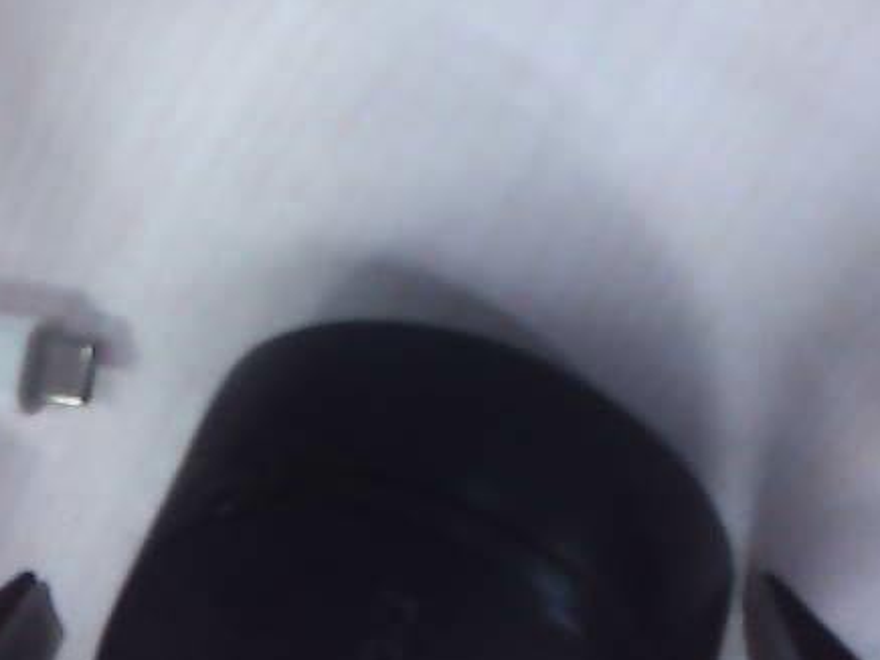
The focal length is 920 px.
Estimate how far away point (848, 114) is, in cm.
9.1
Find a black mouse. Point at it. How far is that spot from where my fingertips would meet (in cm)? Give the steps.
Where the fingertips would meet: pixel (394, 589), depth ≈ 9.5 cm
Black mouse: pixel (417, 531), depth ≈ 7.9 cm
Forward = object depth - fingertip depth = 7.9 - 9.5 = -1.6 cm
Right of the fingertips ≈ 0.4 cm
Down from the fingertips ≈ -1.1 cm
Total distance = √(forward² + right² + down²) = √((-1.6)² + 0.4² + (-1.1)²) = 2.0 cm
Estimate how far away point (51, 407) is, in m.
0.121
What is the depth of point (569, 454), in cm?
8.6
